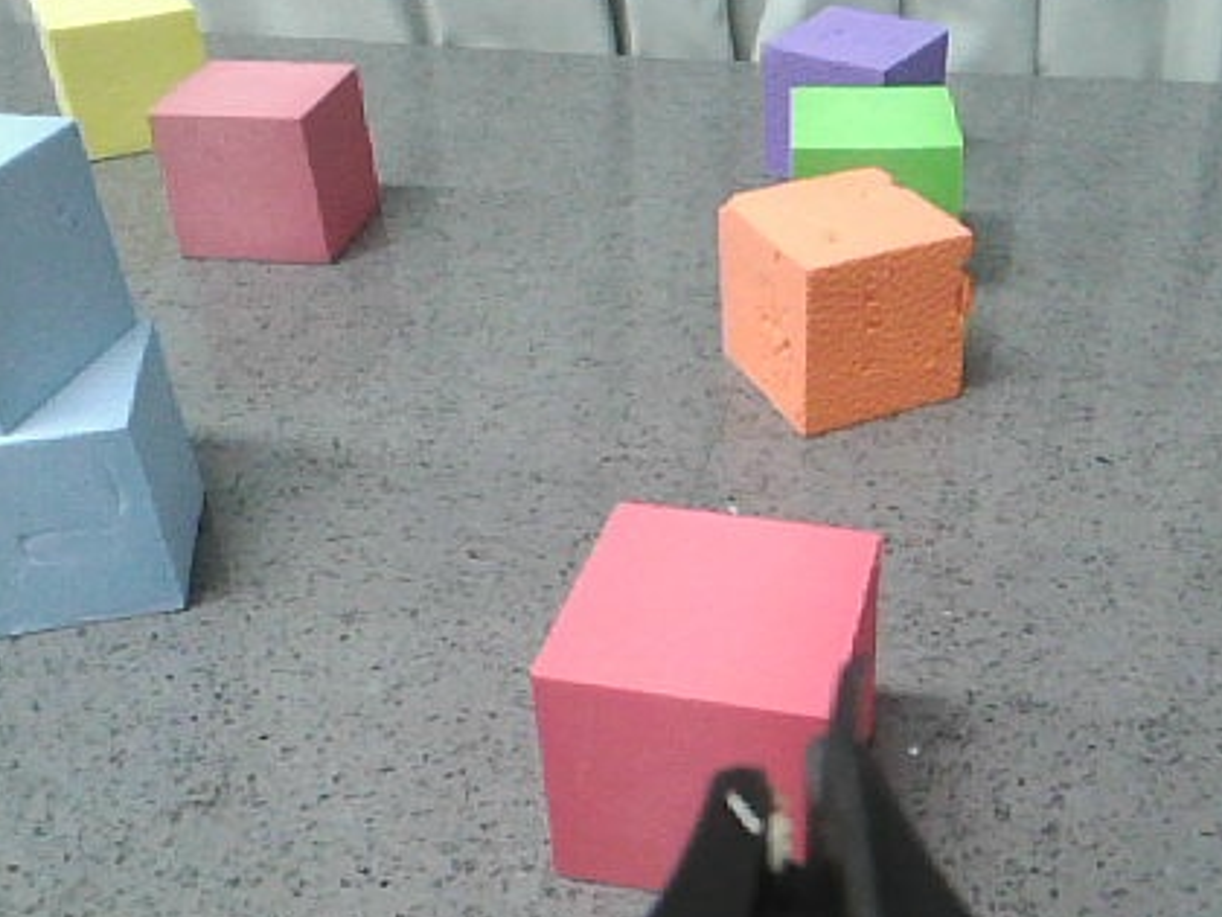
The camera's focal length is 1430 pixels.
<question>how wide is the pink cube at column 263, row 138, more than 10 cm?</question>
<answer>no</answer>
<question>Give the depth of the notched blue block at column 62, row 522 relative to the camera. Answer in cm.</question>
<answer>37.1 cm</answer>
<question>Not the pixel distance, the real one: how far is the pink cube at column 263, row 138 from the purple cube at column 836, row 48? Answer in cm.</question>
<answer>23.2 cm</answer>
